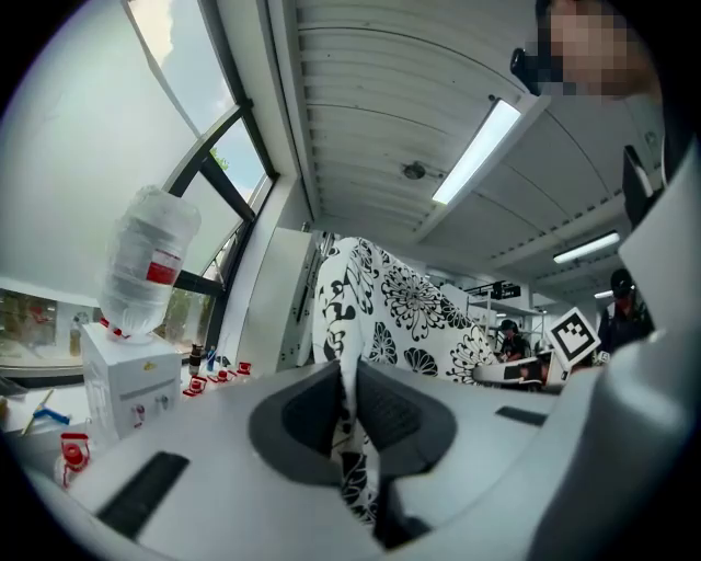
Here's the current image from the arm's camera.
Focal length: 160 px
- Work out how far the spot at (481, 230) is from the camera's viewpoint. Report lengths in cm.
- The spot at (481, 230) lies at roughly 224.2 cm from the camera.
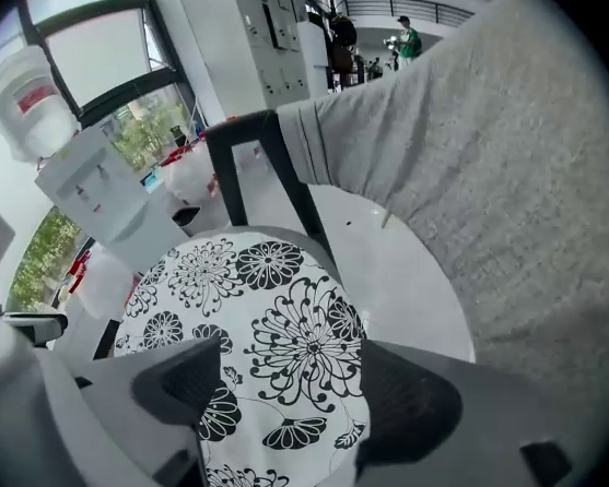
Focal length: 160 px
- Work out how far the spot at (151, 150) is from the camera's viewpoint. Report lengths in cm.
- The spot at (151, 150) lies at roughly 100.9 cm from the camera.
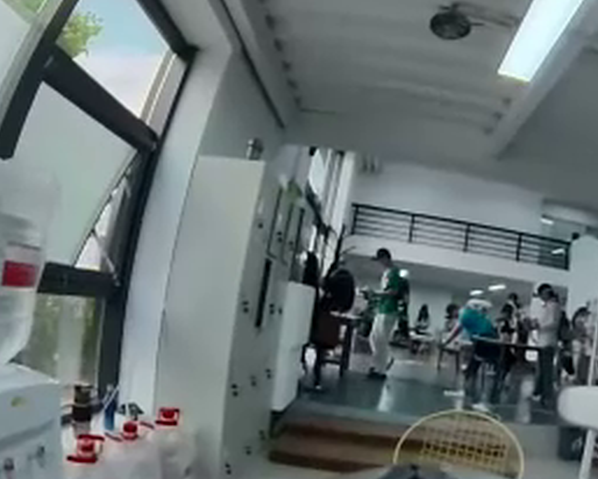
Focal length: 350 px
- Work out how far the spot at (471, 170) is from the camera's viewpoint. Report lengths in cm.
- The spot at (471, 170) lies at roughly 288.3 cm from the camera.
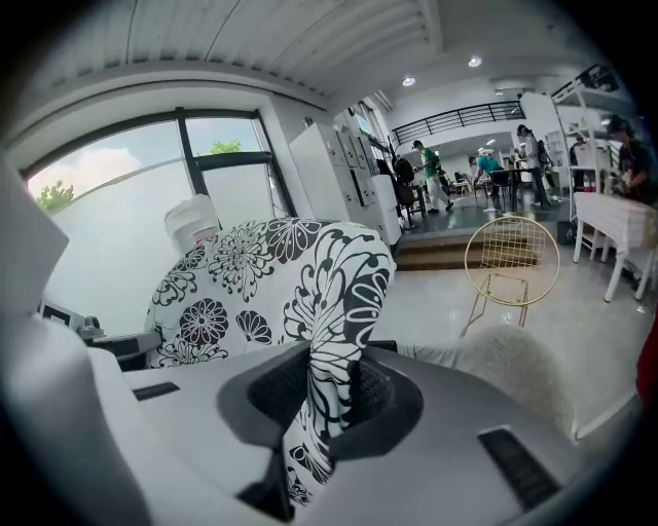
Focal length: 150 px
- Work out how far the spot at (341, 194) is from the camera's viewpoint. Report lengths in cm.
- The spot at (341, 194) lies at roughly 131.8 cm from the camera.
